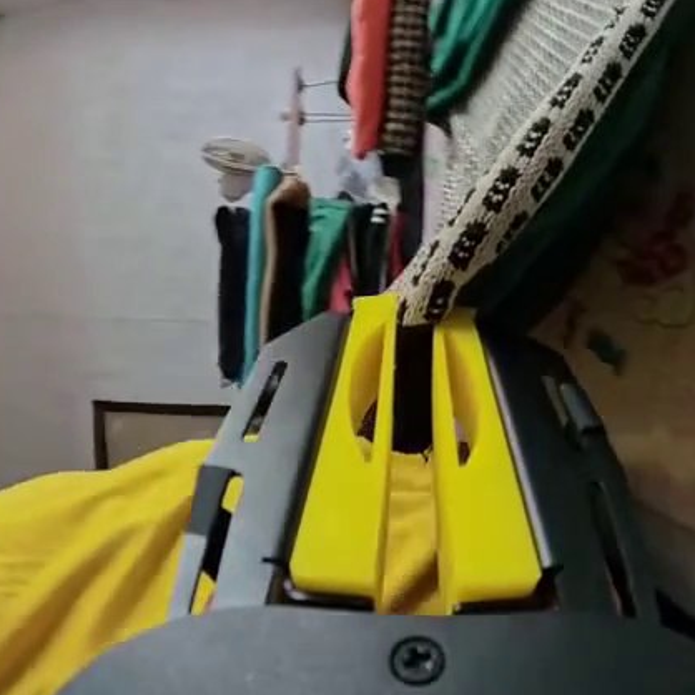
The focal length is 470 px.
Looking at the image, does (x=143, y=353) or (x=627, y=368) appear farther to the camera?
(x=143, y=353)

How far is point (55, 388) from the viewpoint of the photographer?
2396 mm

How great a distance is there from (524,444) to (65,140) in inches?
120.76

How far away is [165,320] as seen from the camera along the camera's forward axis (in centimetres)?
243.6

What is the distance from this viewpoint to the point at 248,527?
69mm

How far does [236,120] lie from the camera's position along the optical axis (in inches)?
94.42

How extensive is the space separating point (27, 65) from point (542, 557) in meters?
3.521

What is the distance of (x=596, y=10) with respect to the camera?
0.855 ft

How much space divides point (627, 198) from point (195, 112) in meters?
2.671

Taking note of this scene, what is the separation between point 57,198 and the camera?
7.690ft

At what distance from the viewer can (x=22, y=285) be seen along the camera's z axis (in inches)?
92.51

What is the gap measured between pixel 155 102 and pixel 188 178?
53.3cm

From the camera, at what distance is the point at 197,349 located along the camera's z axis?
245.6cm

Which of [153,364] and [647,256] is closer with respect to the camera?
[647,256]

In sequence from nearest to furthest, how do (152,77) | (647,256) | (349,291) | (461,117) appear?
(647,256), (461,117), (349,291), (152,77)

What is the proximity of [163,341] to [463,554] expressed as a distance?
2.584 metres

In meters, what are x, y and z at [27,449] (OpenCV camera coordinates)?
(-1.875, 0.627, 2.390)

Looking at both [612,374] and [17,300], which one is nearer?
[612,374]

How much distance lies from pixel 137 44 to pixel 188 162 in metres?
0.893

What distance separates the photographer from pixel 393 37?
844 millimetres

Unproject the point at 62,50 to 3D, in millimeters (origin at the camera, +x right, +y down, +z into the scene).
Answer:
(-1862, -1772, 2277)

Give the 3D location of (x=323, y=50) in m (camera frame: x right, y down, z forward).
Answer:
(-0.183, -1.722, 2.396)

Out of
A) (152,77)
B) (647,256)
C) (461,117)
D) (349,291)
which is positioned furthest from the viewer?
(152,77)
